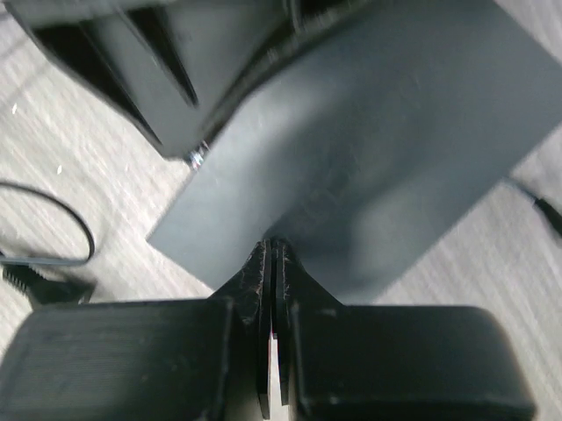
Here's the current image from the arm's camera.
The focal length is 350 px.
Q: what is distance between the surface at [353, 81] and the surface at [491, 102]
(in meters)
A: approximately 0.052 m
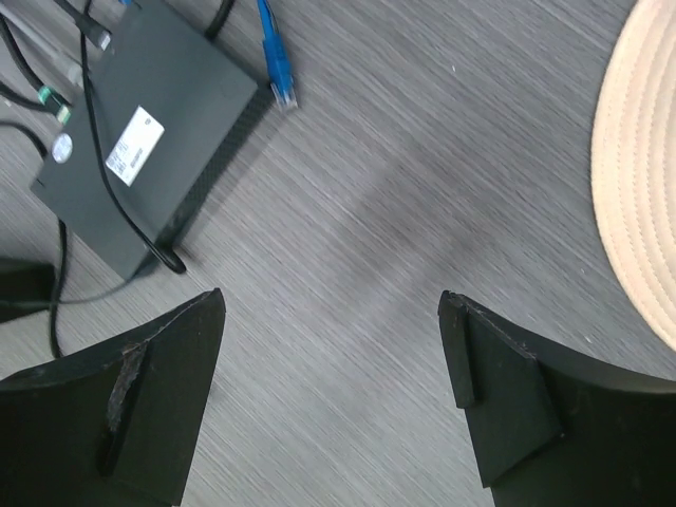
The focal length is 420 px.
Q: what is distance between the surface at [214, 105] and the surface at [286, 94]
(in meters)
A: approximately 0.044 m
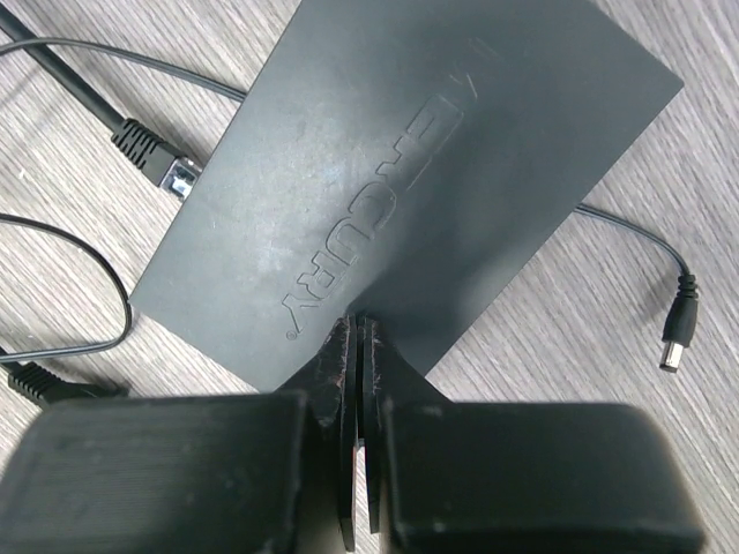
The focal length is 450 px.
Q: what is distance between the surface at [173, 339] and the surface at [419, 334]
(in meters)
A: approximately 0.106 m
